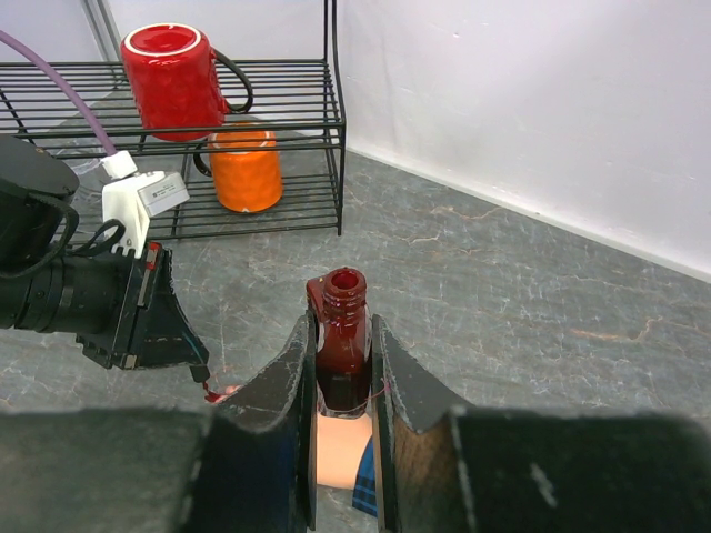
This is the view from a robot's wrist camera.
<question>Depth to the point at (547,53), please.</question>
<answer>502 millimetres</answer>
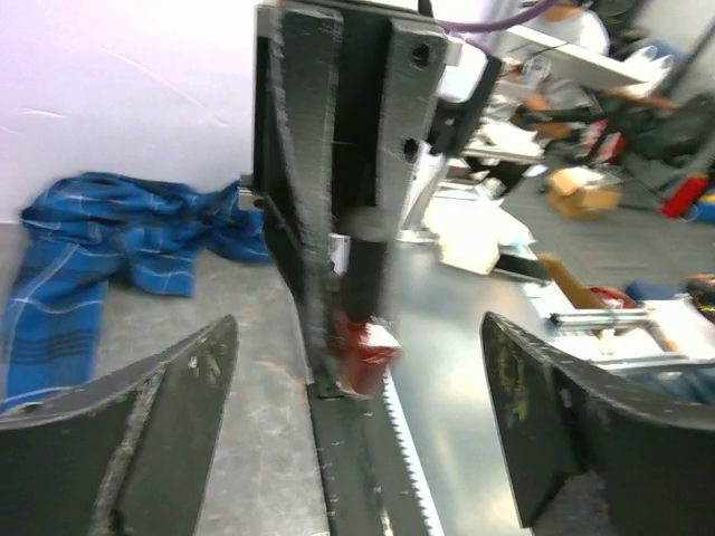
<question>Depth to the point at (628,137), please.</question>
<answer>3515 millimetres</answer>
